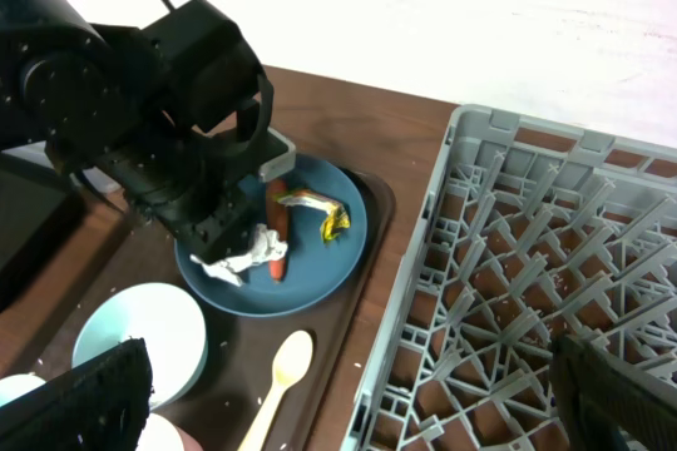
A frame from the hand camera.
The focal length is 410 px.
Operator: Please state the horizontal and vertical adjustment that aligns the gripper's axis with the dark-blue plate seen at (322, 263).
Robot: 1 inch left / 6 inches down
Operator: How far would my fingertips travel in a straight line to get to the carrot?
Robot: 15 inches
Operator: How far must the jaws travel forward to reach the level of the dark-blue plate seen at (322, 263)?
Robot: 13 inches
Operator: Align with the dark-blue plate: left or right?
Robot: Left
